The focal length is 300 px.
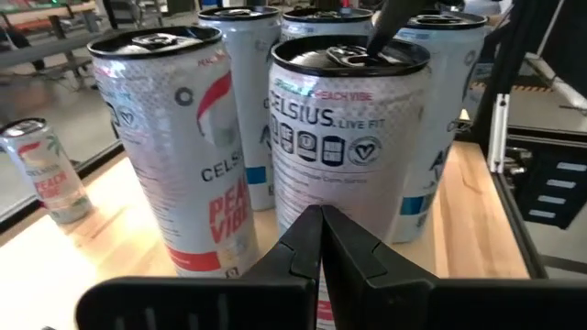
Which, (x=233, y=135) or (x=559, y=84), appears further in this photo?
(x=559, y=84)

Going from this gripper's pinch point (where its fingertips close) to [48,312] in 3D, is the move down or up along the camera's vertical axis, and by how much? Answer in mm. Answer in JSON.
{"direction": "down", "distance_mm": 149}

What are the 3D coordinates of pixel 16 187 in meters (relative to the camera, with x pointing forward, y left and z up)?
(2.007, 1.901, -0.137)

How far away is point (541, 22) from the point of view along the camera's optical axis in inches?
19.53

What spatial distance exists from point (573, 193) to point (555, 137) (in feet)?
0.401

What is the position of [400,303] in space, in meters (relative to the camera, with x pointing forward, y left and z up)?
(0.045, -0.016, -0.021)

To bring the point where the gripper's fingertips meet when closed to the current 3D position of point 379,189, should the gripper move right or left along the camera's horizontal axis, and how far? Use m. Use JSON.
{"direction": "right", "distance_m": 0.021}

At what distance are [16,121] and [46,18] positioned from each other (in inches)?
150.81

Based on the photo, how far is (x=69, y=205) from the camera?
1.461 feet

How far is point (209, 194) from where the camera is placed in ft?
0.476

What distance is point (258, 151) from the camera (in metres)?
0.228

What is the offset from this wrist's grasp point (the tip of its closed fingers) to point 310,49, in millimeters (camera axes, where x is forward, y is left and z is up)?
(8, 4, 66)

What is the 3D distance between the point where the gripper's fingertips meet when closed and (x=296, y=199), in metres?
0.014

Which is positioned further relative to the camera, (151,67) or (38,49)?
(38,49)

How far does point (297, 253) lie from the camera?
0.068m

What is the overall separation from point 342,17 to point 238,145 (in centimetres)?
9.3

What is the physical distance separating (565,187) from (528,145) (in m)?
0.118

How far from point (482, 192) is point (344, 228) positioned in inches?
20.55

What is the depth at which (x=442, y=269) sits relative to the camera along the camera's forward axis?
1.252 feet

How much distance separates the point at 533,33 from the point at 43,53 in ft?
13.360

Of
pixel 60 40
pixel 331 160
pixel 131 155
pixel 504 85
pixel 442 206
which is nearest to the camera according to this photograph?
pixel 331 160

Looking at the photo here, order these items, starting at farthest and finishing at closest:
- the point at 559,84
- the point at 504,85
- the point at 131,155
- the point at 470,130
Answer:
the point at 559,84 > the point at 470,130 > the point at 504,85 > the point at 131,155

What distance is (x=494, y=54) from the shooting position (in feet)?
1.829

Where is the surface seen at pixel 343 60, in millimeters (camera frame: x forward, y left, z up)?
(101, -16, 36)

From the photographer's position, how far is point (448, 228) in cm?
43.9

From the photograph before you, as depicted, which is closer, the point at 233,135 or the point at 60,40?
the point at 233,135

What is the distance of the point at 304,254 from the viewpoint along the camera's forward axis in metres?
0.068
